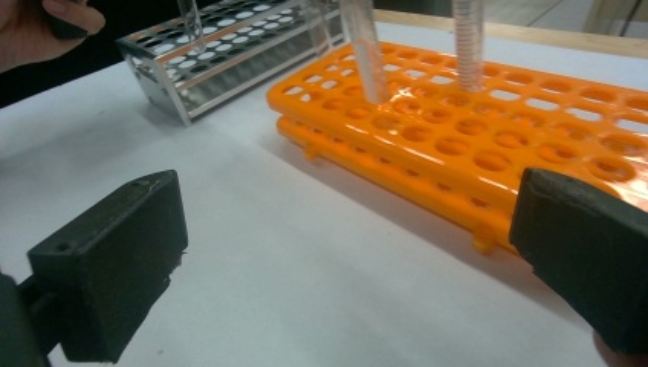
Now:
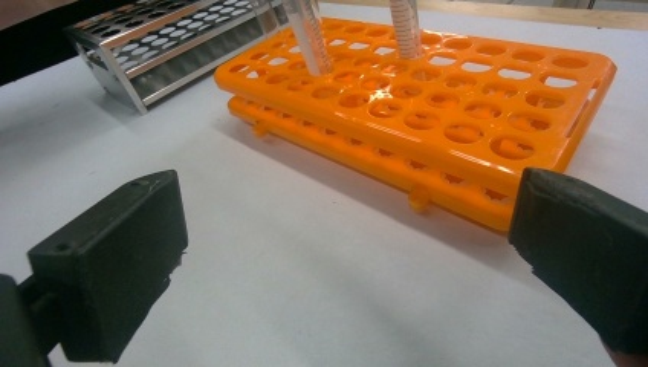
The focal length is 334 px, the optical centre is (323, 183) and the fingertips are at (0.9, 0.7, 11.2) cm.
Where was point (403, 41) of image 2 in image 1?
[465, 74]
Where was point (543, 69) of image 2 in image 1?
[615, 111]
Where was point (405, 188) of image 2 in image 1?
[468, 227]
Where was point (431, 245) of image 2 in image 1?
[495, 288]
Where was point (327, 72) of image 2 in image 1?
[383, 99]
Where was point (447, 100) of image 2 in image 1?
[513, 138]
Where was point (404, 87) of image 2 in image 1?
[464, 121]
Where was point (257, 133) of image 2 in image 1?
[307, 156]
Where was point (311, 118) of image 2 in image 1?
[363, 145]
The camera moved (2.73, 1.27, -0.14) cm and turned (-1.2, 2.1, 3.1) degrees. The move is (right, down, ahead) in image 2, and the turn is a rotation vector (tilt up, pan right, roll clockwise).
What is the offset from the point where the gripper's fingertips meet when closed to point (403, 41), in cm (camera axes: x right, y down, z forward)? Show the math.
Match in image 1: (465, 74)
Lens distortion: small
Corrected for the turn = (465, 74) rotated by (1.2, -2.1, -3.1) degrees = (446, 61)
Shift in x = 446 - 403 = 43 px
Pixels from centre = 446 - 323 = 123 px
Depth = (focal length · move right - pixels from centre · move ahead) / shift = (334 · 2.73 - 123 · (-0.14)) / 43 = (911.82 - (-17.22)) / 43 = 929.04 / 43 = 21.6 cm
Right of the camera = (x - centre x) · depth / focal length = (403 - 323) · 21.6 / 334 = 5.2 cm
Down from the camera = (y - centre y) · depth / focal length = (41 - 183) · 21.6 / 334 = -9.2 cm
From the fingertips = (right, down, depth) - fingertips = (5.2, -9.2, 21.6) - (0.9, 0.7, 11.2) = (4.3, -9.9, 10.4) cm
Between the fingers? no
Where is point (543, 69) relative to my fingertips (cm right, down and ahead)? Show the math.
Match in image 1: (615, 111)
Lens distortion: small
Corrected for the turn = (615, 111) rotated by (1.2, -2.1, -3.1) degrees = (591, 91)
Shift in x = 591 - 543 = 48 px
Pixels from centre = 591 - 323 = 268 px
Depth = (focal length · move right - pixels from centre · move ahead) / shift = (334 · 2.73 - 268 · (-0.14)) / 48 = (911.82 - (-37.52)) / 48 = 949.34 / 48 = 19.8 cm
Right of the camera ≈ 13.2 cm
Down from the camera ≈ -6.8 cm
From the fingertips = (right, down, depth) - fingertips = (13.2, -6.8, 19.8) - (0.9, 0.7, 11.2) = (12.3, -7.5, 8.6) cm
Between the fingers? no
